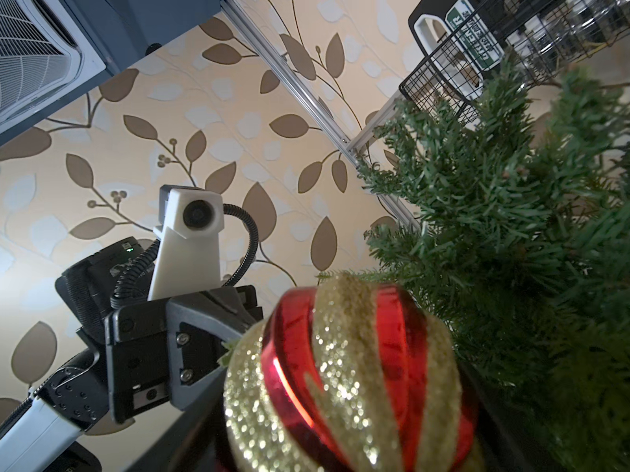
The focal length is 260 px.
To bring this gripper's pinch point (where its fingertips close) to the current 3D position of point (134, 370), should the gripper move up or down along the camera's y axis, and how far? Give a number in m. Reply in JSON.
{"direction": "down", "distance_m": 0.038}

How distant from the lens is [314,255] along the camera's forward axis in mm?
805

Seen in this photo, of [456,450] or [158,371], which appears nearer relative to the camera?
[456,450]

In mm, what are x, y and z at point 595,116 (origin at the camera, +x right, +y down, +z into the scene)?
(114, -46, 95)

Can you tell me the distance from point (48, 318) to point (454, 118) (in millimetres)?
891

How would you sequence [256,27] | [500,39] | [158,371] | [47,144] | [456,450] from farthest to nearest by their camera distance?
1. [256,27]
2. [47,144]
3. [500,39]
4. [158,371]
5. [456,450]

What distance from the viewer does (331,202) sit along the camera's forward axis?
82.8cm

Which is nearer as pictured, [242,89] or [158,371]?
[158,371]

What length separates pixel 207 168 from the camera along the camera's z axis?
75.8cm

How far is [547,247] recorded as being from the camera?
0.402ft

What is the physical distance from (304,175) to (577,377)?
0.762 meters

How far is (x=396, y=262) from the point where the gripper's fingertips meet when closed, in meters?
0.085

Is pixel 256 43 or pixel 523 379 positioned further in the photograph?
pixel 256 43

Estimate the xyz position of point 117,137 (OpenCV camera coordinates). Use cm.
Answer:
(-49.3, -23.5, 71.8)

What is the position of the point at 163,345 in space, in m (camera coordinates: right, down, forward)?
(-0.108, 0.074, 0.205)

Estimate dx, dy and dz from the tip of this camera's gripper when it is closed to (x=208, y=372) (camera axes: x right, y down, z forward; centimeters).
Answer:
(-8.5, 4.2, 10.4)

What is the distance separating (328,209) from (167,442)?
0.771m

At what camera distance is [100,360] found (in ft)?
0.847

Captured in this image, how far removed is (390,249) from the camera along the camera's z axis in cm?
16.5

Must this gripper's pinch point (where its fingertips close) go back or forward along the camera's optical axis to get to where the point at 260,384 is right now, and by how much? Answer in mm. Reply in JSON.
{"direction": "back", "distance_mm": 28}

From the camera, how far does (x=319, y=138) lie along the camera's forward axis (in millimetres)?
834

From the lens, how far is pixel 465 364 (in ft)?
0.241

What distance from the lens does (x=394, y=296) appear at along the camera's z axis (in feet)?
0.254

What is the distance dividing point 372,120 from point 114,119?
0.655m

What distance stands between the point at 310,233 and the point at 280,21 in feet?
1.752

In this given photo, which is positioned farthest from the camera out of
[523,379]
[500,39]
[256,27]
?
[256,27]

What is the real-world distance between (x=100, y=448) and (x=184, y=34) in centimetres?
99.7
